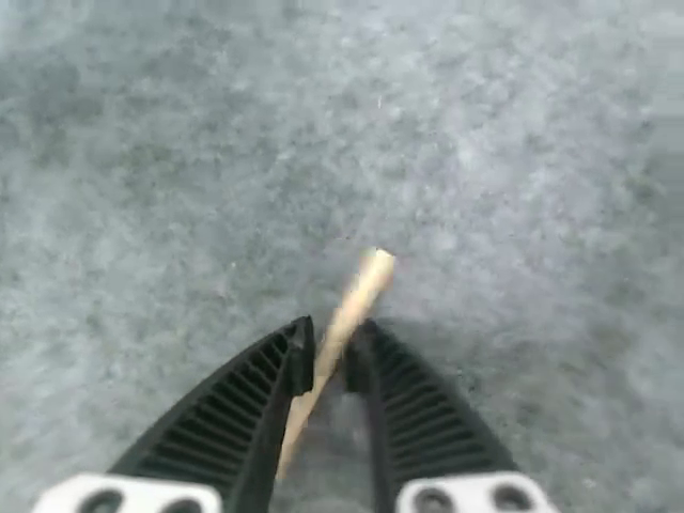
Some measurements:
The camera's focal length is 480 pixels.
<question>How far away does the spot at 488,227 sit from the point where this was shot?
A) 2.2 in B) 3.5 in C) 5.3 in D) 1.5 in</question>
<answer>C) 5.3 in</answer>
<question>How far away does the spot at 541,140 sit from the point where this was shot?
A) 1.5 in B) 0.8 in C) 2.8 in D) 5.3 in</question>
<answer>D) 5.3 in</answer>
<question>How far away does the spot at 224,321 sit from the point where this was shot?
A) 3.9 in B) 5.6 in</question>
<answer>B) 5.6 in</answer>
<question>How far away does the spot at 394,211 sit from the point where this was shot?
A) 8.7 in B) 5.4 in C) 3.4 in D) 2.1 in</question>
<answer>B) 5.4 in</answer>
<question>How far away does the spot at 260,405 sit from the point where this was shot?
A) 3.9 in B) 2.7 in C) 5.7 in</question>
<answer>A) 3.9 in</answer>
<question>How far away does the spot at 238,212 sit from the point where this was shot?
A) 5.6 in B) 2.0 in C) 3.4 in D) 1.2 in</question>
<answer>A) 5.6 in</answer>
